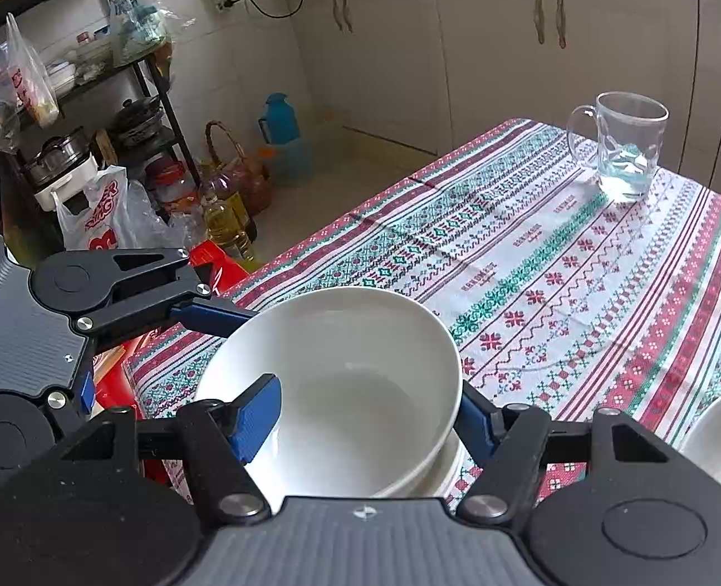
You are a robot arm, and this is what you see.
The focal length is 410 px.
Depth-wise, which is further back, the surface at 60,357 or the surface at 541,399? surface at 541,399
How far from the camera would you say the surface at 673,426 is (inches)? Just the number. 8
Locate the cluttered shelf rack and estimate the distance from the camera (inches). 73,74, 35 in
